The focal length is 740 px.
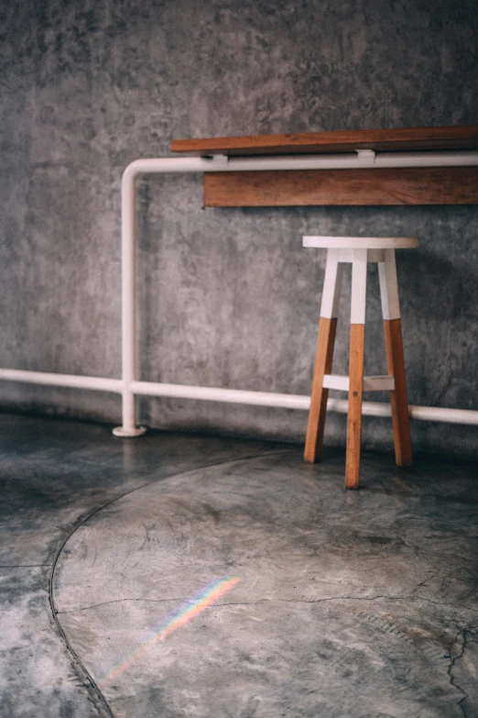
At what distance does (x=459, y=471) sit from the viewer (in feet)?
9.23

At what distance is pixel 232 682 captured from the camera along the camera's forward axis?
55.5 inches

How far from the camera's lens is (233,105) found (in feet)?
10.5

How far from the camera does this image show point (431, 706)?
1.33 m

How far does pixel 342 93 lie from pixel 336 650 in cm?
225

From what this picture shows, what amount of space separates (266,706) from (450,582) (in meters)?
0.70

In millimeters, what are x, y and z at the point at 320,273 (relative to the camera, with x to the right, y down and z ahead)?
(348, -362, 3135)

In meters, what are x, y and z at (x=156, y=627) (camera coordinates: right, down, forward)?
(-0.18, 0.59, 1.62)

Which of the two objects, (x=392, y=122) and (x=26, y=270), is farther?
(x=26, y=270)

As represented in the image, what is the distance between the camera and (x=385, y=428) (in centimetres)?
308

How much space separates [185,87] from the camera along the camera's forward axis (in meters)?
3.26

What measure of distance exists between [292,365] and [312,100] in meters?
1.11

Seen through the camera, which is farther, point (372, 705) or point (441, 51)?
point (441, 51)

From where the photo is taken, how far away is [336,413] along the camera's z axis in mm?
3135

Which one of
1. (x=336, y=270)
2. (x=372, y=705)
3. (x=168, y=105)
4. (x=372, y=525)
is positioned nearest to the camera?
(x=372, y=705)

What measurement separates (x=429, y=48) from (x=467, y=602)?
2.11 meters

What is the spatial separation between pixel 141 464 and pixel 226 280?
928 millimetres

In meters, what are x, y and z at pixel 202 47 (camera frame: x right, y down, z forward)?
(-0.16, -1.36, 3.21)

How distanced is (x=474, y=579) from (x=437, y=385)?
1.23 m

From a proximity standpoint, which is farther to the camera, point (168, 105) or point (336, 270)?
point (168, 105)

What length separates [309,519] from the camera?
229cm

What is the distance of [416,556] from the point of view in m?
2.01

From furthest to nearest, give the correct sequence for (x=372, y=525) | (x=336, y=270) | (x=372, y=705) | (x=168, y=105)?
1. (x=168, y=105)
2. (x=336, y=270)
3. (x=372, y=525)
4. (x=372, y=705)
